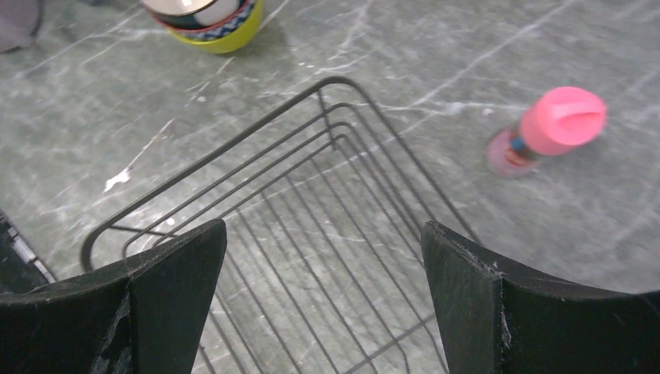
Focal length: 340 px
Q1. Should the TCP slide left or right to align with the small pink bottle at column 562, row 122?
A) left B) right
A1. B

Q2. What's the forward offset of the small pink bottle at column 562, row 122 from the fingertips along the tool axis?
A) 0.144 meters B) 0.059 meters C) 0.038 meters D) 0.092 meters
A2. D

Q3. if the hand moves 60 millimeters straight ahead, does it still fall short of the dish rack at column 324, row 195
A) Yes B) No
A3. A

